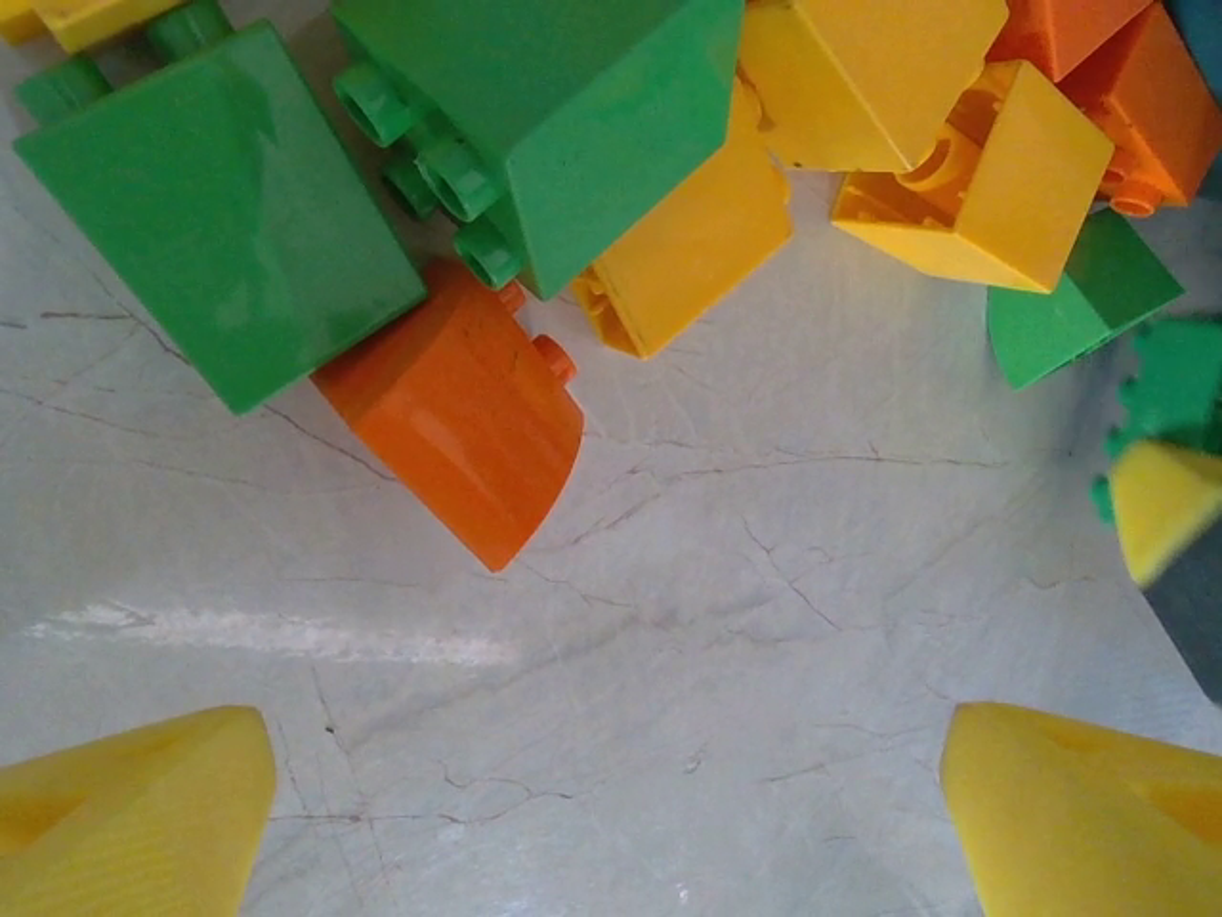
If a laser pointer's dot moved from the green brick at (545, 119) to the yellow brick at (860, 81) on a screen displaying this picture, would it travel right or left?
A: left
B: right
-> B
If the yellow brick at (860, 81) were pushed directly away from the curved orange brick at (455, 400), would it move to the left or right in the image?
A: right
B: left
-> A
